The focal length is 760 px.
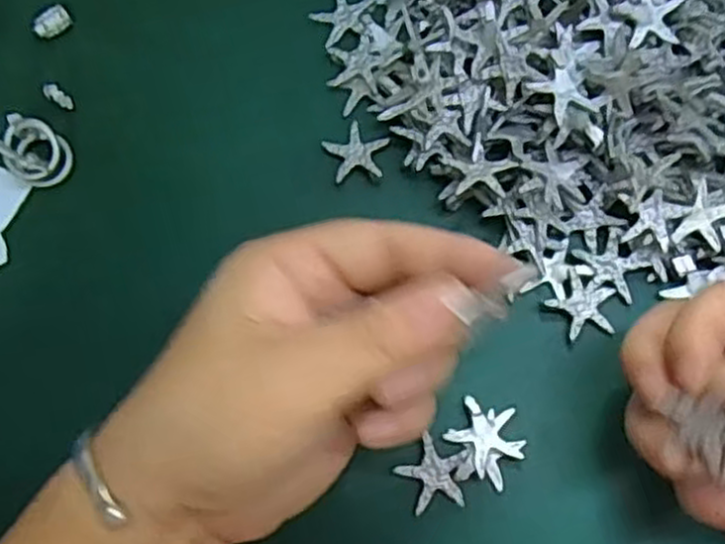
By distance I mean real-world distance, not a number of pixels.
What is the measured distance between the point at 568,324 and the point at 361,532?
11.4 cm

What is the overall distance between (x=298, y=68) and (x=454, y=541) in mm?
207

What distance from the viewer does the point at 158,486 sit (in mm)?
200

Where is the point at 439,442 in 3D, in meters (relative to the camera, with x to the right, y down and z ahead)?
(0.029, 0.065, 0.287)

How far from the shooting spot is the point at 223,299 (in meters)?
0.211

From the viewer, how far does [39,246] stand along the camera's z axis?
31.5 cm

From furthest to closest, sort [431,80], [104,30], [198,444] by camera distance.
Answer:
[104,30], [431,80], [198,444]

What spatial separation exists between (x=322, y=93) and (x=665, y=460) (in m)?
0.202

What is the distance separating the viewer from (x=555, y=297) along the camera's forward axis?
0.305 m

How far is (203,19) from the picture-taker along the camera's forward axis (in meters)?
0.344

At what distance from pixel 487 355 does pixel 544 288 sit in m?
0.037

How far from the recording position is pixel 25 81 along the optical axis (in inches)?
13.06

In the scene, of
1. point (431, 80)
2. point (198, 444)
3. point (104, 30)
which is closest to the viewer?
point (198, 444)

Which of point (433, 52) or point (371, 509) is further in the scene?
point (433, 52)

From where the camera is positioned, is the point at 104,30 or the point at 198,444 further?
the point at 104,30

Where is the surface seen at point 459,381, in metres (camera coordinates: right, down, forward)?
(0.038, 0.043, 0.293)

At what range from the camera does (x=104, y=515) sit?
203 millimetres

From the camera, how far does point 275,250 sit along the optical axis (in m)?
0.217

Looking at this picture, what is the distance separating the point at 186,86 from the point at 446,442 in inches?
7.36

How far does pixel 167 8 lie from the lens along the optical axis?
1.134 feet

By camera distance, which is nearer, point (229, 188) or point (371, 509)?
point (371, 509)

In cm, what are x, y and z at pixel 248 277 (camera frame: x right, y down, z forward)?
(-3.2, 0.2, 21.4)
